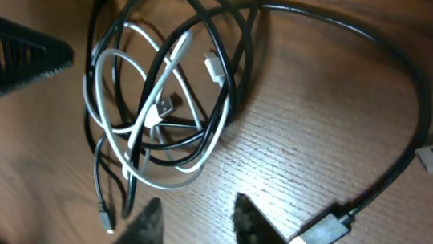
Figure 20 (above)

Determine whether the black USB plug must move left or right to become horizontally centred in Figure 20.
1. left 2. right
1. left
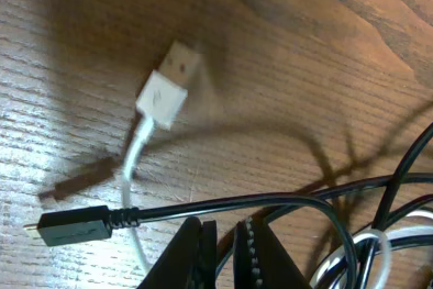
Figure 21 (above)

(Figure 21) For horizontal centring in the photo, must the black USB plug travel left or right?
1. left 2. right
2. right
